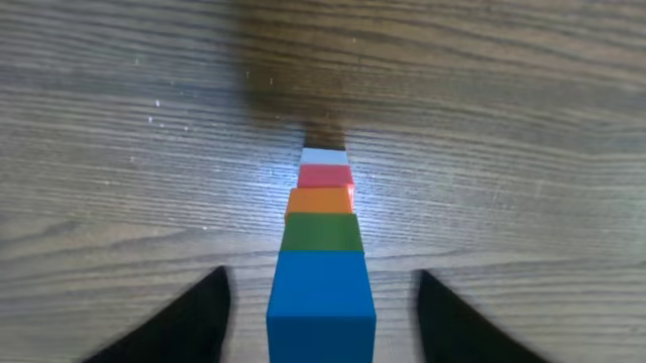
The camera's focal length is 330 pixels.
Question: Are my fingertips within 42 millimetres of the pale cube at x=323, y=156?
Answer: Nope.

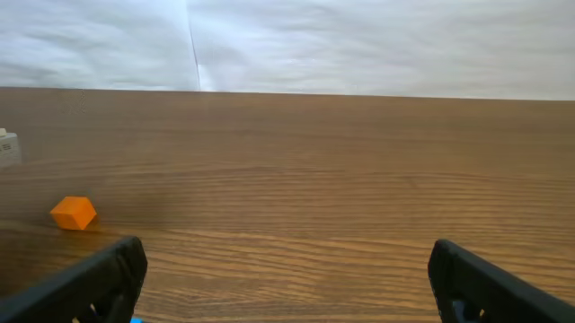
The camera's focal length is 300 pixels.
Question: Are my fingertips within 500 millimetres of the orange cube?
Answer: Yep.

